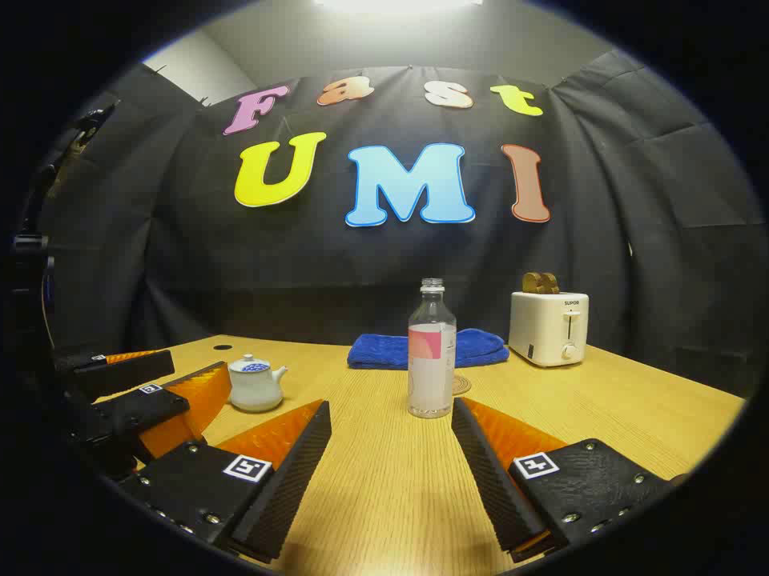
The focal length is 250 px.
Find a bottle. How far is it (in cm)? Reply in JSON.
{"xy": [432, 321], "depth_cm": 28.3}
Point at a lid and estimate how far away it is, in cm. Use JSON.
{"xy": [247, 365], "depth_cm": 28.6}
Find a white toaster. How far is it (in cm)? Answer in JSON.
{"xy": [549, 314], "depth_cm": 41.5}
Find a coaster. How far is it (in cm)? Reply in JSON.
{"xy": [460, 382], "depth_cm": 39.3}
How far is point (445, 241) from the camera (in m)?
0.669
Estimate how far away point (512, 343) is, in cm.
58.7
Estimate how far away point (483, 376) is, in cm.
42.8
